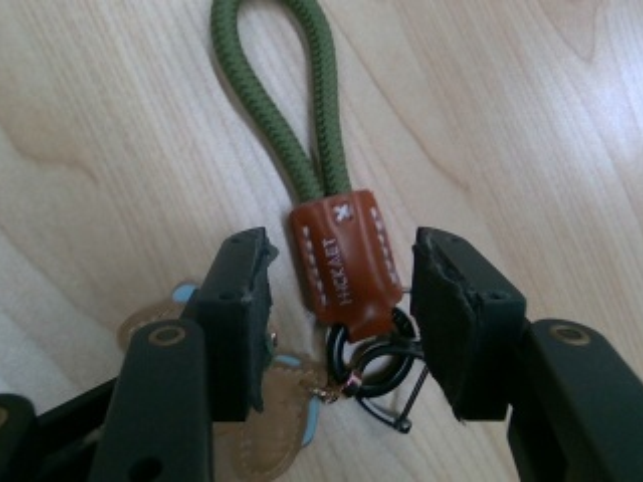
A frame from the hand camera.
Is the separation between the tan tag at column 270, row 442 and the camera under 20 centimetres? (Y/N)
Y

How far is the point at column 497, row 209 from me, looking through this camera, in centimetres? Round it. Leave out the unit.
14

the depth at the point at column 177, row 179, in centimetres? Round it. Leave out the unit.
11

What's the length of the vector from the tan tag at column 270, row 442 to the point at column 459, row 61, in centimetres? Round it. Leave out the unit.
13

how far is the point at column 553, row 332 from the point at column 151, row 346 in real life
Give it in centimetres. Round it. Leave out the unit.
6

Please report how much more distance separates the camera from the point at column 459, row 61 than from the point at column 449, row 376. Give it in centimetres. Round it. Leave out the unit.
5

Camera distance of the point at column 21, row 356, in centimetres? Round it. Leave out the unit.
11

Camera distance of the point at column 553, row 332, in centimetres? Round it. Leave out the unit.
7

